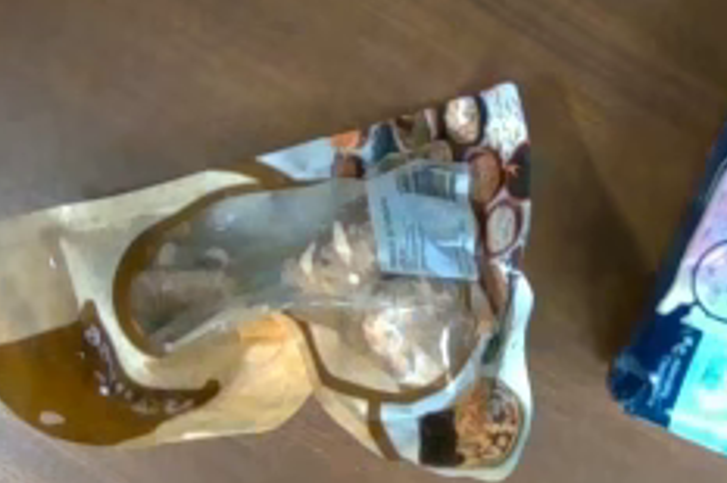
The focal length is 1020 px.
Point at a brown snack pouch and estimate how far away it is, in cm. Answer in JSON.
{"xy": [273, 282], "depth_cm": 36.2}
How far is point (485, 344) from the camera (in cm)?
34.6
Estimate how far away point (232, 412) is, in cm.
35.8
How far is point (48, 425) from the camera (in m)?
0.333
